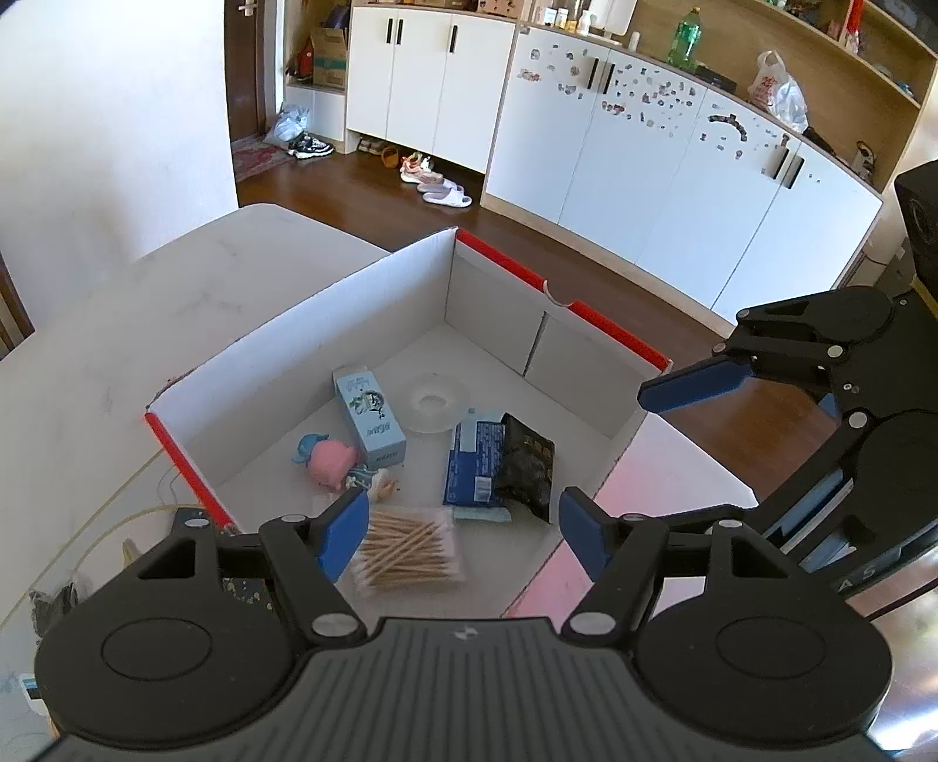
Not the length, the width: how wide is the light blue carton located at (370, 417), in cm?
3.2 centimeters
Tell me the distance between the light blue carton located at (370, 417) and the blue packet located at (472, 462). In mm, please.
80 millimeters
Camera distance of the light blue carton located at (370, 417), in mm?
301 millimeters
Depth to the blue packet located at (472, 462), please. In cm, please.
31.4 centimeters
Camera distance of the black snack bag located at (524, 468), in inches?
11.7 inches
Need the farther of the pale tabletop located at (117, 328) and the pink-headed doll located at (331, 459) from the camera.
the pale tabletop
